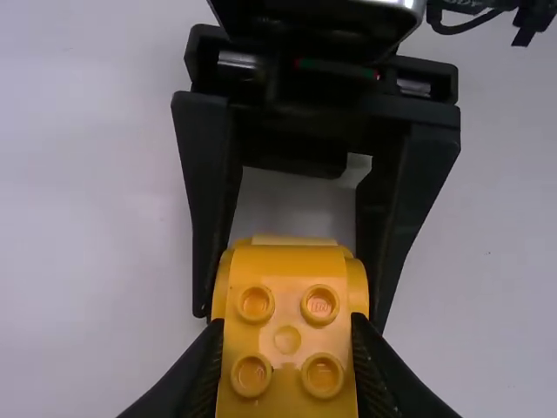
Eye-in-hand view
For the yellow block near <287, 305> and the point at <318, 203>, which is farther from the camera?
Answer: The point at <318, 203>
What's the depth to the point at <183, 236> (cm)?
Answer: Around 16.1cm
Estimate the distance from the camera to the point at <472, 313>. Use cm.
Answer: Around 15.0cm
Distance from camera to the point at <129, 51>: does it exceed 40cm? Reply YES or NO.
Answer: NO
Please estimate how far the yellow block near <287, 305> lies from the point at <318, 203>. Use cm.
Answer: Around 9.4cm
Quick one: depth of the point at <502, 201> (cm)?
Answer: Around 18.3cm
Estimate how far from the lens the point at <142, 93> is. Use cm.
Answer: Around 21.1cm
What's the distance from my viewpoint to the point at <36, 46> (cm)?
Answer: Around 23.0cm
